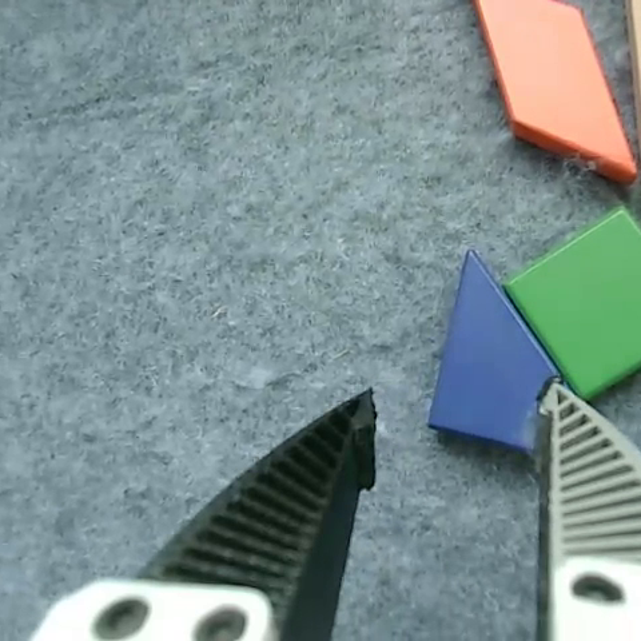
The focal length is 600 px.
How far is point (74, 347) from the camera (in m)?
0.190
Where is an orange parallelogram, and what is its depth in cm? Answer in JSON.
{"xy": [553, 80], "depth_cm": 15.5}
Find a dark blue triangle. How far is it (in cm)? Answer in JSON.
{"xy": [488, 359], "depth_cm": 14.7}
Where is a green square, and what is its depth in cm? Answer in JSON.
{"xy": [608, 302], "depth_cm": 14.3}
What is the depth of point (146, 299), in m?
0.186
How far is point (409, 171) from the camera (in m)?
0.172
